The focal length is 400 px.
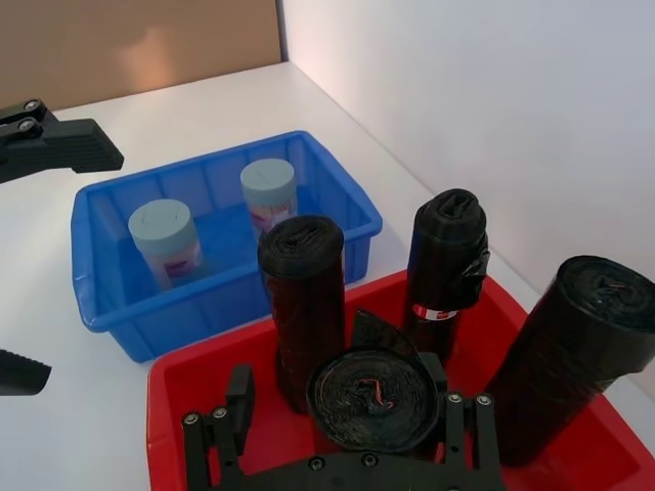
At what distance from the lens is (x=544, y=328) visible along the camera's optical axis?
184 mm

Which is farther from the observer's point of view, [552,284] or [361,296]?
[361,296]

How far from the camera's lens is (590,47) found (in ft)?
0.837

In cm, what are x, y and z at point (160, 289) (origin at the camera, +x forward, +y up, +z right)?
(36.5, -4.0, -15.0)

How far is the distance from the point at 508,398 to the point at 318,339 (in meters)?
0.114

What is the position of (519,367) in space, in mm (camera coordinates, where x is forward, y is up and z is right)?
(211, -64, 102)

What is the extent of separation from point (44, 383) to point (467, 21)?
1.234ft

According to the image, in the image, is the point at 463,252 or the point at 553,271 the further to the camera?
the point at 553,271

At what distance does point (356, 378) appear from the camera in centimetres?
14.1

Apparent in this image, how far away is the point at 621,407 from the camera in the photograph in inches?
11.66

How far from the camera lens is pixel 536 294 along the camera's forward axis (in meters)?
0.365

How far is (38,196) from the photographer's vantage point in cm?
48.5

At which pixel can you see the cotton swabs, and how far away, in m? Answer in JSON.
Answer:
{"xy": [163, 233], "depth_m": 0.316}

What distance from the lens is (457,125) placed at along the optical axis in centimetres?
39.1

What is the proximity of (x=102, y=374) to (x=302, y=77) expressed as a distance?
1.804 feet

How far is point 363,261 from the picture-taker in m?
0.368

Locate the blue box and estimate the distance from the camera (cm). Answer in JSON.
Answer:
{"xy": [220, 308], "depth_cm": 32.0}

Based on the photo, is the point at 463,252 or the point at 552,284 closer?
the point at 552,284

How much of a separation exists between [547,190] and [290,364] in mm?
244
